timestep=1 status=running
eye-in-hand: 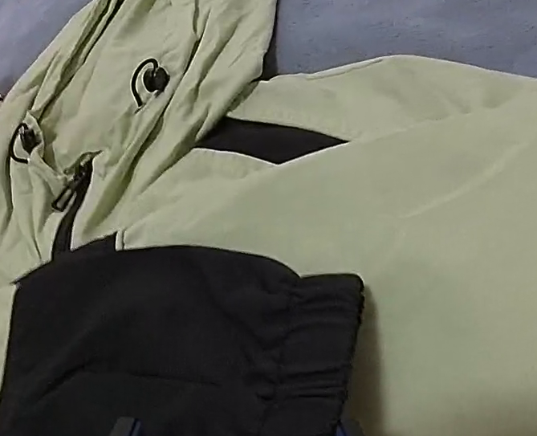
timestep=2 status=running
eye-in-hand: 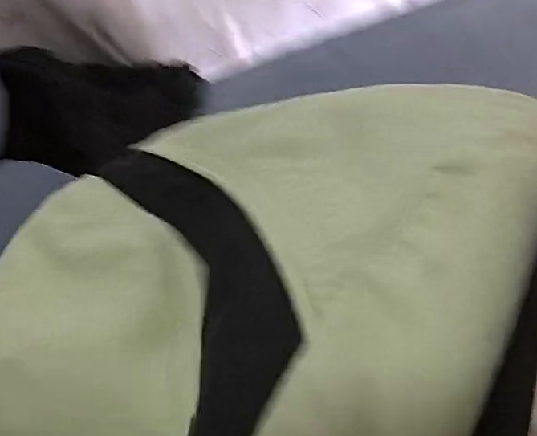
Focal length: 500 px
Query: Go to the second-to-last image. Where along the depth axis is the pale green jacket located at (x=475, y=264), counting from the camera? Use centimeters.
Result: 15.2 cm from the camera.
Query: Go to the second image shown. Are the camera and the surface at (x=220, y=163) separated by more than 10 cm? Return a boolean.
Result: True
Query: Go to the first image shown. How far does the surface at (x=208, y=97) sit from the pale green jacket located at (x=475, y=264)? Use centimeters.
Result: Looks like 16.2 cm.
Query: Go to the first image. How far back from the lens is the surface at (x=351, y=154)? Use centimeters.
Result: Estimated at 20.1 cm.
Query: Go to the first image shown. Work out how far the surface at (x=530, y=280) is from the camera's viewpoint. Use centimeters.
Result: The surface at (x=530, y=280) sits about 14.0 cm away.
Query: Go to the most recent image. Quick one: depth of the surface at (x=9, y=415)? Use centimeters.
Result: Looks like 17.1 cm.
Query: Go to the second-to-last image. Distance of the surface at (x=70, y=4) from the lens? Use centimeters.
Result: 49.4 cm.
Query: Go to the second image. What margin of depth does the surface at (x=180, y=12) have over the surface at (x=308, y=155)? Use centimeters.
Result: Approximately 79.8 cm.
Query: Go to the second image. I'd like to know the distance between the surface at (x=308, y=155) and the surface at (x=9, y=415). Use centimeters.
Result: 15.9 cm or so.
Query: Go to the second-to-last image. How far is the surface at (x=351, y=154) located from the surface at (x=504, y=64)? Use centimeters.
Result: Around 8.6 cm.
